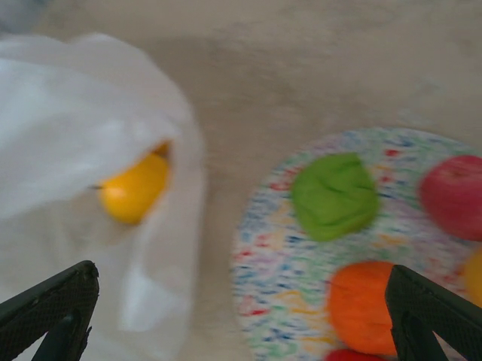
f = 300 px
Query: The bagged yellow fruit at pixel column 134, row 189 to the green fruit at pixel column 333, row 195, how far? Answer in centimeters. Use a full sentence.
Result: The distance separating the bagged yellow fruit at pixel column 134, row 189 and the green fruit at pixel column 333, row 195 is roughly 18.7 cm.
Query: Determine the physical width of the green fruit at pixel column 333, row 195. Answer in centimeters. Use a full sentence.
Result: The real-world width of the green fruit at pixel column 333, row 195 is close to 6.5 cm.
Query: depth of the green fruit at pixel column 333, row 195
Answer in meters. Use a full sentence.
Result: The green fruit at pixel column 333, row 195 sits 0.214 m from the camera.
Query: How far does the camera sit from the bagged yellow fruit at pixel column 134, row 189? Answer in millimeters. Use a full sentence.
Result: Along the camera's viewing axis, the bagged yellow fruit at pixel column 134, row 189 is 291 mm out.
